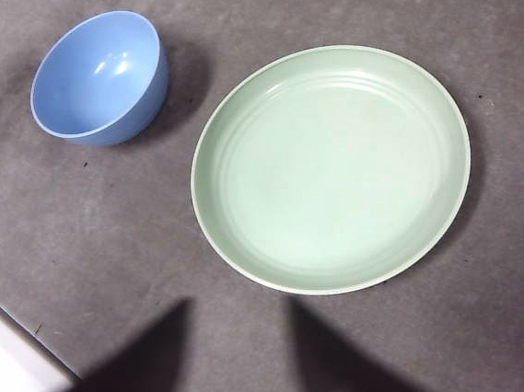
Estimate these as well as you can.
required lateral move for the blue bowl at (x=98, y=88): left
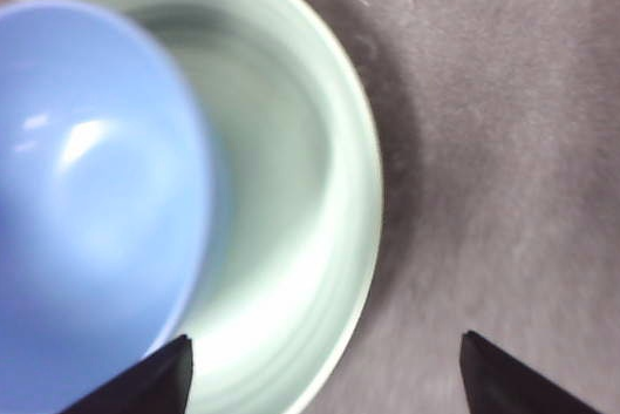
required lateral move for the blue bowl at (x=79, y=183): left
